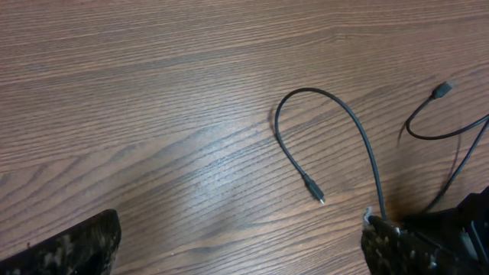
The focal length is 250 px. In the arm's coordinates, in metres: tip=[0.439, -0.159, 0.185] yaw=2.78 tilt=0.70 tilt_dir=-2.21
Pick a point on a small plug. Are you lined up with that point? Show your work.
Small plug: pixel (316, 193)
Spot straight below the gripper: (205, 203)
Error right in the image ≈ 0.134 m
Error up in the image ≈ 0.011 m
Image right, in the arm's axes = (cos(yaw), sin(yaw)) = (cos(2.78), sin(2.78)) = (-0.935, 0.354)
Image up, in the arm's axes = (-sin(yaw), cos(yaw)) = (-0.354, -0.935)
Move = error right × image right + error up × image up = 0.134 × (-0.935, 0.354) + 0.011 × (-0.354, -0.935) = (-0.129, 0.037) m
Target = tip + move = (0.439, -0.159) + (-0.129, 0.037) = (0.310, -0.122) m
Length of the move = √((-0.129)² + 0.037²) = 0.134 m
Lined up (within 0.02 m)? 0.134 ≥ 0.02, so no
